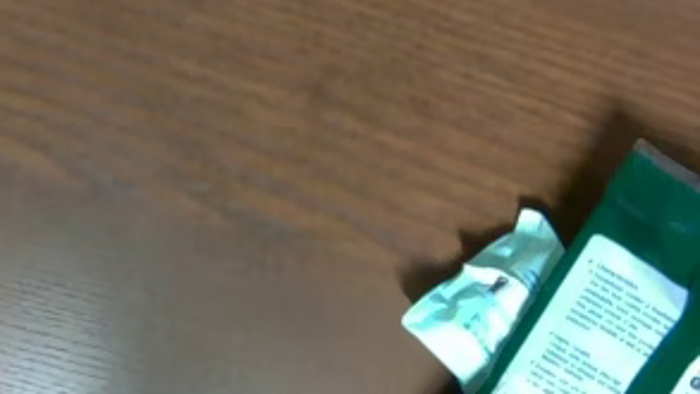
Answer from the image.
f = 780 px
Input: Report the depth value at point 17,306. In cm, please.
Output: 35.2 cm
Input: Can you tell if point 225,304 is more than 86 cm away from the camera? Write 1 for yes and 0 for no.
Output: 0
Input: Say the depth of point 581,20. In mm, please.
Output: 399 mm
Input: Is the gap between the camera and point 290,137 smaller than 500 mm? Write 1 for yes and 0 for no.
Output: 1
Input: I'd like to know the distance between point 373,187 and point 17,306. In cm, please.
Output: 18.2 cm
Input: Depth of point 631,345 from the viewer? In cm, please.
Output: 36.7 cm
